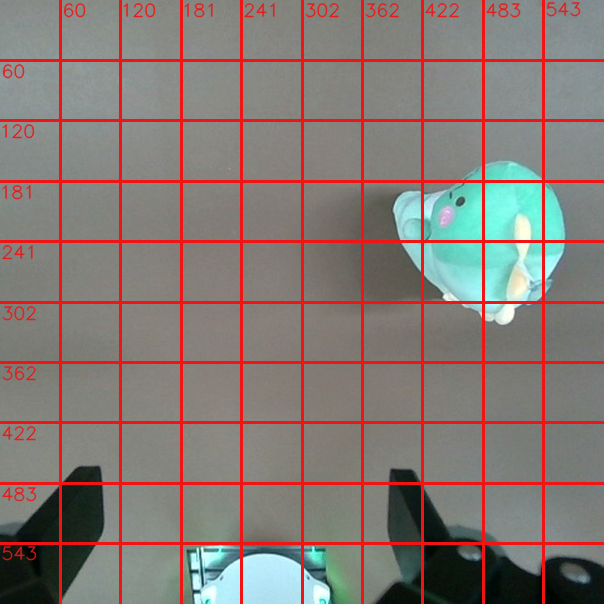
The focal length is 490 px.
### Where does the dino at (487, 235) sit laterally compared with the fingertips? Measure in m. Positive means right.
0.173

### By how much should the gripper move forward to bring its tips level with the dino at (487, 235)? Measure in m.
0.224

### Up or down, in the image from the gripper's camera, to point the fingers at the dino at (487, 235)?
up

